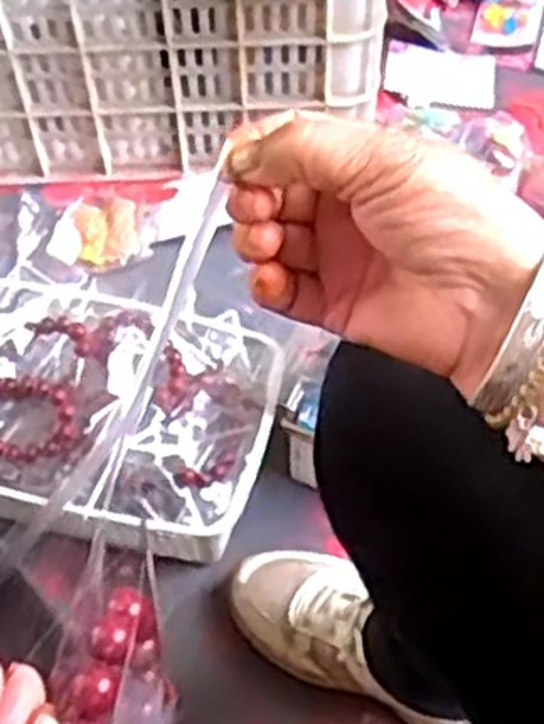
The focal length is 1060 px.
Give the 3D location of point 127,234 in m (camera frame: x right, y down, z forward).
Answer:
(-0.150, -0.133, 1.090)

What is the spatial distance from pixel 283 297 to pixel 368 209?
0.171ft

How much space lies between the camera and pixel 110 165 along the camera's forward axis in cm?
113.0

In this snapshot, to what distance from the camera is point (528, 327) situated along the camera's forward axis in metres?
0.318

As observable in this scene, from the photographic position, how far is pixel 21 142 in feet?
3.621

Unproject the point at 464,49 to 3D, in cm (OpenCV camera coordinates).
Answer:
(23.4, -38.1, 126.2)

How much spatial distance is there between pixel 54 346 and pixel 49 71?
1.076 feet

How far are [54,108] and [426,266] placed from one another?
805 mm

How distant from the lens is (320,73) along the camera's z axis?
1.037 metres

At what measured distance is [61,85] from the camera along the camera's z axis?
1035mm

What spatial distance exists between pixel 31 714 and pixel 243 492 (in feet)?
1.844

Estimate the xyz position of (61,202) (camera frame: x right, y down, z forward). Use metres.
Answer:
(-0.224, -0.171, 1.118)

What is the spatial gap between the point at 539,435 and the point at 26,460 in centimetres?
55.3

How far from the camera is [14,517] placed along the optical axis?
0.885m

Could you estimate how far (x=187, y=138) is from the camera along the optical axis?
1.106m

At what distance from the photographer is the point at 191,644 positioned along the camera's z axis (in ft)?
2.843

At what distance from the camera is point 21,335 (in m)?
0.852
